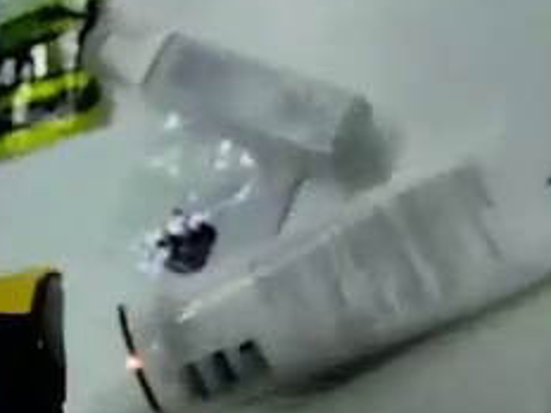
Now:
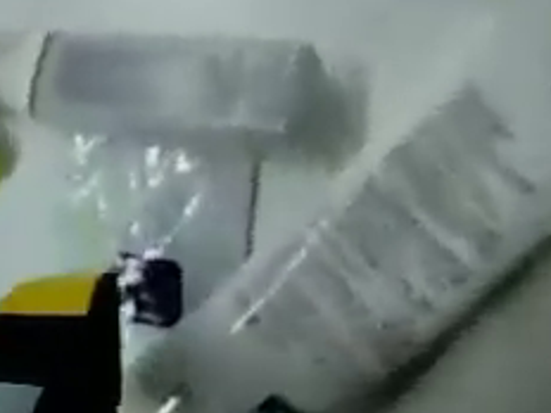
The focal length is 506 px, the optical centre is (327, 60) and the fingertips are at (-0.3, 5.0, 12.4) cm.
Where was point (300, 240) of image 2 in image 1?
[313, 235]
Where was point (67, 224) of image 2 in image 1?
[138, 179]
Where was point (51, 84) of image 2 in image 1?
[163, 72]
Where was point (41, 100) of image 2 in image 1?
[152, 82]
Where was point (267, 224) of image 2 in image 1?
[295, 218]
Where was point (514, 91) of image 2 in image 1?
[509, 177]
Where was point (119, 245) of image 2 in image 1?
[176, 204]
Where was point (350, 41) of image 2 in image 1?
[400, 103]
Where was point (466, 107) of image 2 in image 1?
[466, 179]
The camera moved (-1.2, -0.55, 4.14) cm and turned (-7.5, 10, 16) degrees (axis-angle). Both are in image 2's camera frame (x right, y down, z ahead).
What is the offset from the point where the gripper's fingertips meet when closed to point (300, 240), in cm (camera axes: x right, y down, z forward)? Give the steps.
Same point in image 1: (313, 235)
Lens distortion: small
With the camera's turn undone = (313, 235) rotated by (7.5, -10, -16) degrees = (266, 175)
Parallax in y = 175 - 240 = -65 px
Pixels from centre = 175 - 60 = 115 px
Depth = (focal length * move down - pixels from centre * move ahead) / parallax = (506 * (-0.55) - 115 * 4.14) / (-65) = (-278.3 - 476.1) / (-65) = -754.4 / (-65) = 11.6 cm
Right of the camera: about -0.6 cm
Down from the camera: about 4.3 cm
Offset = (right, down, depth) - fingertips = (-0.6, 4.3, 11.6) - (-0.3, 5.0, 12.4) = (-0.3, -0.7, -0.8) cm
Would closing now pinch that exact spot? yes
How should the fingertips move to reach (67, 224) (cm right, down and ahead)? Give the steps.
Same point in image 1: (138, 179)
Lens distortion: too large to triangulate
Estimated depth: about 14.3 cm
Right of the camera: about -8.5 cm
Down from the camera: about 5.4 cm
Offset = (right, down, depth) - fingertips = (-8.5, 5.4, 14.3) - (-0.3, 5.0, 12.4) = (-8.2, 0.4, 1.9) cm
Would closing now pinch that exact spot? no
